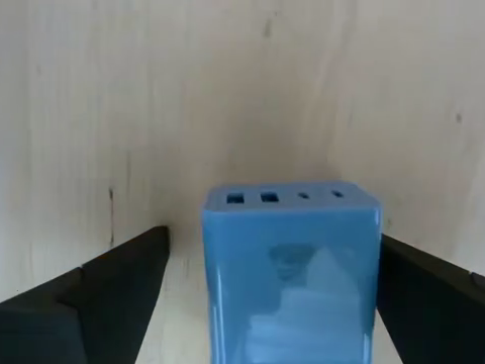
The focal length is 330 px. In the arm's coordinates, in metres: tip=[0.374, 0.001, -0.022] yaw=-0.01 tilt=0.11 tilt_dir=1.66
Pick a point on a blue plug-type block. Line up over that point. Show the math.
Blue plug-type block: at (292, 234)
Going straight down, the gripper lands at: (261, 242)
Error right in the image ≈ 0.004 m
Error up in the image ≈ 0.016 m
Image right, in the arm's axes = (cos(yaw), sin(yaw)) = (cos(-0.01), sin(-0.01)) = (1.000, -0.010)
Image up, in the arm's axes = (-sin(yaw), cos(yaw)) = (0.010, 1.000)
Move = error right × image right + error up × image up = 0.004 × (1.000, -0.010) + 0.016 × (0.010, 1.000) = (0.004, 0.016) m
New position = tip + move = (0.374, 0.001) + (0.004, 0.016) = (0.378, 0.017) m
Distance to move = √(0.004² + 0.016²) = 0.016 m
Lined up before the move (within 0.02 m)? 0.016 < 0.02, so yes
